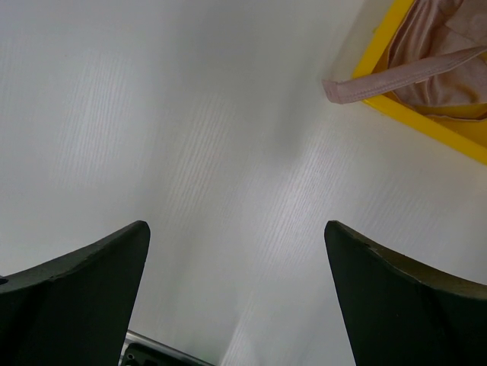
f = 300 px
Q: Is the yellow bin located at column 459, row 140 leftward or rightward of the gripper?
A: Right.
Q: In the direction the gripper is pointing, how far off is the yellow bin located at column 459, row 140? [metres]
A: About 0.098 metres.
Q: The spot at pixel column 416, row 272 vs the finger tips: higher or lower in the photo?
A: Lower.
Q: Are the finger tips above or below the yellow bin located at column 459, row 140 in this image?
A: Below.
